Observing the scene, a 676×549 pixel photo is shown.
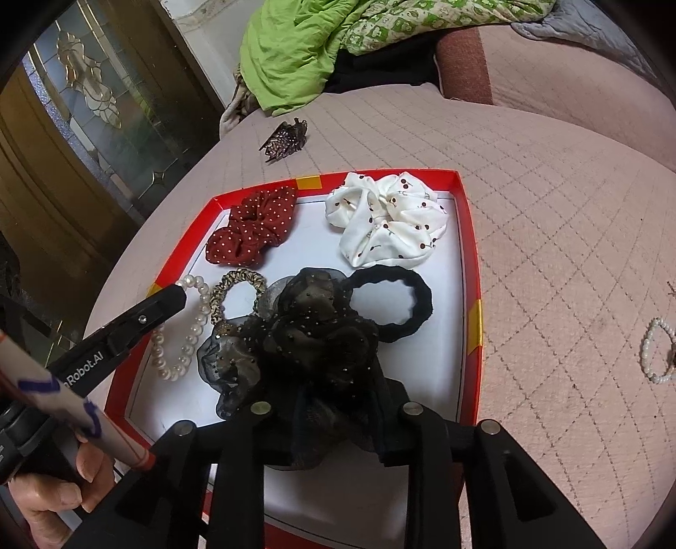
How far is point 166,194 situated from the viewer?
75.0 centimetres

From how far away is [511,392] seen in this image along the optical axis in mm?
109

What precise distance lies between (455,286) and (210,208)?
263mm

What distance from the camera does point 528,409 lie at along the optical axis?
10.0cm

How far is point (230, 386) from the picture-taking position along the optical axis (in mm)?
109

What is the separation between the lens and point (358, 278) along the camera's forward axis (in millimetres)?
166

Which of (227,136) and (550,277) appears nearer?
(550,277)

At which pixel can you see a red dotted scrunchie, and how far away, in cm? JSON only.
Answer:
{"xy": [251, 229], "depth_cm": 17.7}

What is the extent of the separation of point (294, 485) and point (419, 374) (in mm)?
91

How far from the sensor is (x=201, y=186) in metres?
0.39

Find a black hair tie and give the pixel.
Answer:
[395, 303]

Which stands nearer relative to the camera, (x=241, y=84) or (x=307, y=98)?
(x=307, y=98)

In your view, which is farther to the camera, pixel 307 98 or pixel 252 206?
pixel 307 98

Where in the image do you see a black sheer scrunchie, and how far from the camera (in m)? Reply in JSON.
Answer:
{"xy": [303, 332], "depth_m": 0.101}

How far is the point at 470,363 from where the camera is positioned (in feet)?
0.35

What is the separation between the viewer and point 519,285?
0.460 ft

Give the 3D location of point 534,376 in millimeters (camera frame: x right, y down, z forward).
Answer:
(113, 48, 108)

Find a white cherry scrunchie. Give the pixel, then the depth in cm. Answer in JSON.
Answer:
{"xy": [386, 218], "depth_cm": 16.2}

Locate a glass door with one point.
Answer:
[80, 110]

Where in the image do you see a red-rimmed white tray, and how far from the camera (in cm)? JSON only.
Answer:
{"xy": [472, 269], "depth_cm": 13.1}

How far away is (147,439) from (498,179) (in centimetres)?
38.6

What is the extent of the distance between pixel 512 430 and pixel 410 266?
0.12m

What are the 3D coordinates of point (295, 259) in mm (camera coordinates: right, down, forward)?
(-30, -25, 200)
